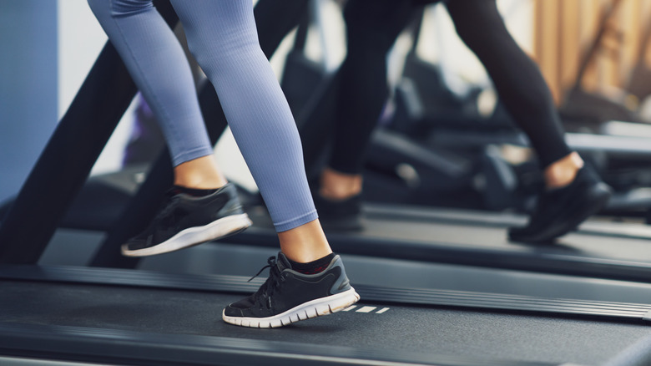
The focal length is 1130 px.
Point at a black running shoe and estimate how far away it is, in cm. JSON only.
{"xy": [292, 296], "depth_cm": 211.1}
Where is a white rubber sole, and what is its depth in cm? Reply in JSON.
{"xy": [300, 311], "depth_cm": 211.7}
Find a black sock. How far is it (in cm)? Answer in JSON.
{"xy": [194, 191], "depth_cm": 226.6}
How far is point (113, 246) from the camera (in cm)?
297.4
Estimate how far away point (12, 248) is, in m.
2.821
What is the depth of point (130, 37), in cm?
226.3
